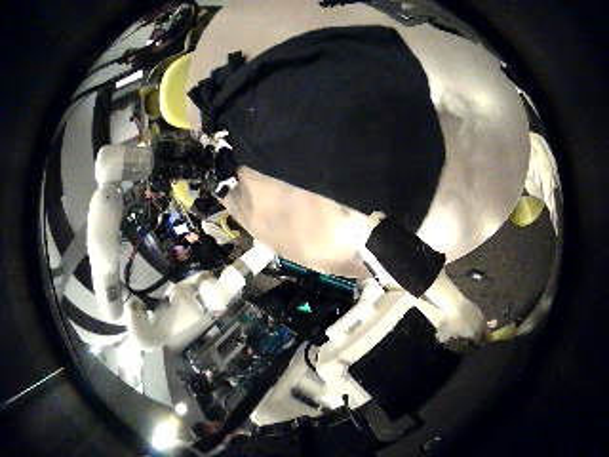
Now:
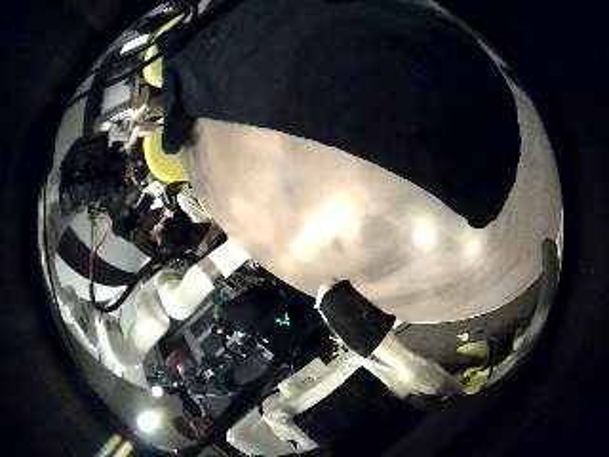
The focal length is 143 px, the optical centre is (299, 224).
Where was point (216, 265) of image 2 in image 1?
[247, 265]
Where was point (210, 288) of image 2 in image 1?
[243, 284]
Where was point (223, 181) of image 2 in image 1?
[252, 196]
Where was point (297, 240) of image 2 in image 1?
[305, 225]
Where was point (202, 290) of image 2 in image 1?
[237, 285]
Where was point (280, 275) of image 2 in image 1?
[298, 260]
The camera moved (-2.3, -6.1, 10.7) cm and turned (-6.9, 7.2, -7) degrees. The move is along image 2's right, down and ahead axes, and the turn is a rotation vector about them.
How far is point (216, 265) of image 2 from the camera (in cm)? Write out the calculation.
Same point in image 1: (247, 265)
Lens distortion: too large to triangulate
Estimated depth ≈ 38.0 cm
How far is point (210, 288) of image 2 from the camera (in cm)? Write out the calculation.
Same point in image 1: (243, 284)
Lens distortion: too large to triangulate
Estimated depth ≈ 36.0 cm
